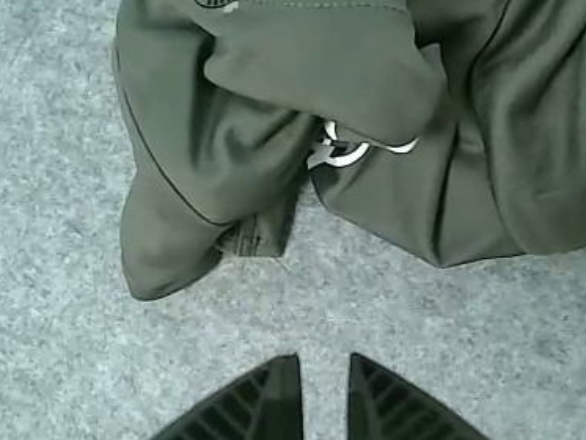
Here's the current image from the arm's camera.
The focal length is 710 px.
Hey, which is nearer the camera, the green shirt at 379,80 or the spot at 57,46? The closer one is the green shirt at 379,80.
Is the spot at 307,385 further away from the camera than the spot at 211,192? yep
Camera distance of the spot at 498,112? That's 20.8 cm.
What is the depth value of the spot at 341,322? Close to 23.2 cm.
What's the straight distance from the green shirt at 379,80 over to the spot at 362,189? Best guess: 5.0 cm.
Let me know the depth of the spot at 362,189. It's 22.2 cm away.
